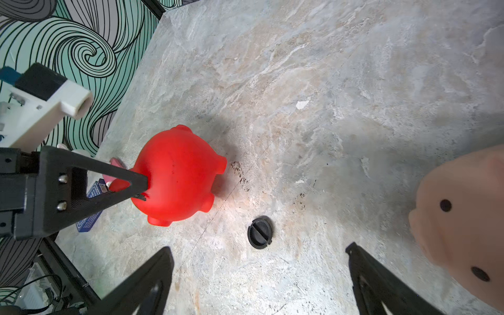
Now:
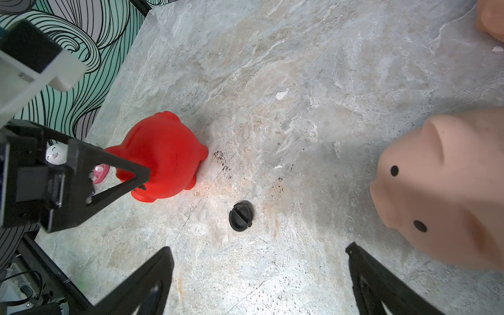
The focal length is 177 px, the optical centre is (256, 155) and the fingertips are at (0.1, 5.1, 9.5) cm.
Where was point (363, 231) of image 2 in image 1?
[396, 259]
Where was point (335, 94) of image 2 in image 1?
[362, 105]
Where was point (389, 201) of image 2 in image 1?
[437, 238]
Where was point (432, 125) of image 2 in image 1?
[500, 160]
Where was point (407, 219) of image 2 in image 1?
[460, 262]
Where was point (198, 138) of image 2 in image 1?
[214, 147]
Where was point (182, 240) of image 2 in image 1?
[199, 253]
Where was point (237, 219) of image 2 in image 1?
[256, 235]
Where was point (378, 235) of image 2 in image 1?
[413, 264]
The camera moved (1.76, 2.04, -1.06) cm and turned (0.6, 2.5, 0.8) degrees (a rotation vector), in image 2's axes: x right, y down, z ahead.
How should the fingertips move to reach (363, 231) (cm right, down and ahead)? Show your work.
In image 1: (396, 259)
Lens distortion: small
Without the rotation = (396, 259) rotated by (-0.6, -2.5, -0.8) degrees = (386, 256)
Parallax in y = 256 − 231 = 25 px
Pixels from centre = 256 − 155 = 101 px
Depth = (focal length × move down − pixels from centre × move ahead) / parallax = (177 × 2.04 − 101 × (-1.06)) / 25 = (361.08 − (-107.06)) / 25 = 468.14 / 25 = 18.7 cm
Right of the camera ≈ 11.4 cm
Down from the camera ≈ 7.5 cm
From the fingertips = (right, down, depth) − fingertips = (11.4, 7.5, 18.7) − (0.1, 5.1, 9.5) = (11.3, 2.4, 9.2) cm
Between the fingers? no
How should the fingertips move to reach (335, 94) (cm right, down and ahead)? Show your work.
In image 1: (362, 105)
Lens distortion: small
Without the rotation = (362, 105) rotated by (-0.6, -2.5, -0.8) degrees = (351, 107)
Parallax in x = 351 − 335 = 16 px
Pixels from centre = 351 − 256 = 95 px
Depth = (focal length × move right − pixels from centre × move ahead) / parallax = (177 × 1.76 − 95 × (-1.06)) / 16 = (311.52 − (-100.7)) / 16 = 412.22 / 16 = 25.8 cm
Right of the camera ≈ 11.6 cm
Down from the camera ≈ -8.3 cm
From the fingertips = (right, down, depth) − fingertips = (11.6, -8.3, 25.8) − (0.1, 5.1, 9.5) = (11.5, -13.4, 16.3) cm
Between the fingers? no
